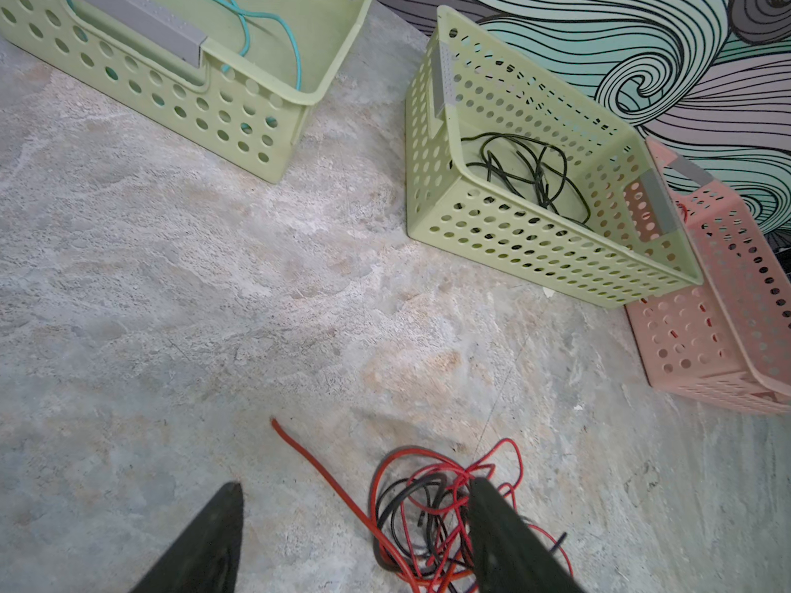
To pick up the pale green rectangular basket @ column 478, row 88, how wide is it across? Answer: 30.4 cm.
How far from the camera would you say the pale green rectangular basket @ column 478, row 88 is? Answer: 38.2 cm.
What's the distance to the pink basket @ column 732, row 348 from the camera position? Answer: 30.8 cm.
